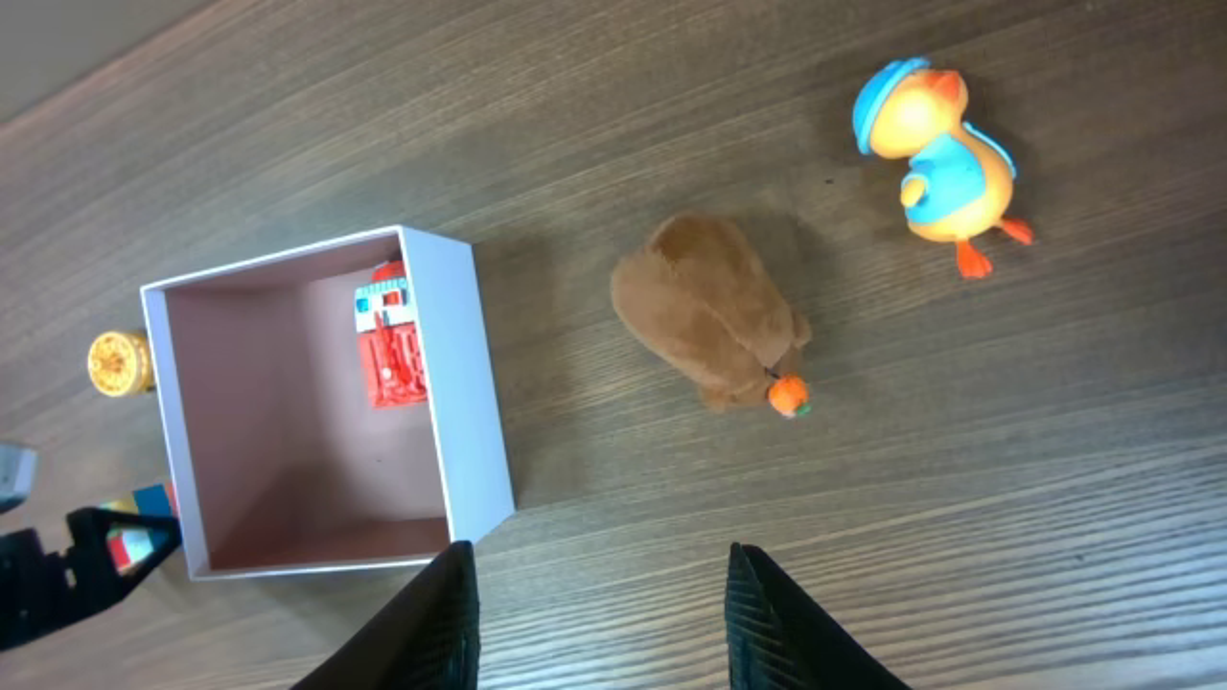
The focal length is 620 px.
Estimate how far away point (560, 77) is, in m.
0.42
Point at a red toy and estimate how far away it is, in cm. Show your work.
Position in the image: (386, 315)
Edges: (378, 267), (397, 406)
Apparent size = √((397 - 378)² + (406 - 267)²) = 140 px
Actual size ≈ 8.9 cm
Depth = focal length × actual size / apparent size = 620 × 8.9 / 140 = 39.4 cm
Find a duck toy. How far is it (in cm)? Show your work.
Position in the image: (909, 125)
Edges: (883, 70), (984, 230)
Apparent size = √((984 - 883)² + (230 - 70)²) = 189 px
Actual size ≈ 10.1 cm
Depth = focal length × actual size / apparent size = 620 × 10.1 / 189 = 33.1 cm
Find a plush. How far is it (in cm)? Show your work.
Position in the image: (700, 305)
Edges: (650, 240), (773, 382)
Apparent size = √((773 - 650)² + (382 - 240)²) = 188 px
Actual size ≈ 10.2 cm
Depth = focal length × actual size / apparent size = 620 × 10.2 / 188 = 33.6 cm
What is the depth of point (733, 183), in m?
0.39
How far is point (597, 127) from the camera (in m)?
0.41
